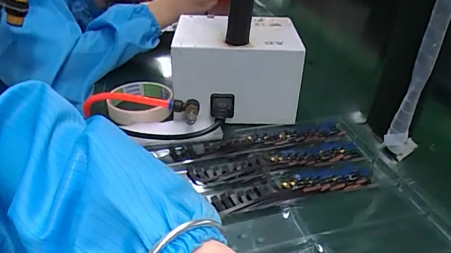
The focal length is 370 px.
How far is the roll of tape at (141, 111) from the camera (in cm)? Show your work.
Edges: (106, 103), (172, 96)
Real size ≈ 8.8 cm
Size in the image = √((172 − 106)² + (103 − 96)²) = 66 px
Depth = focal length × real size ÷ size in the image = 370 × 8.8 ÷ 66 = 49.3 cm
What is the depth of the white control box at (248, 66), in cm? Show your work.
Edges: (171, 70), (303, 70)
Real size ≈ 17.3 cm
Size in the image = 303 − 171 = 132 px
Depth = focal length × real size ÷ size in the image = 370 × 17.3 ÷ 132 = 48.5 cm
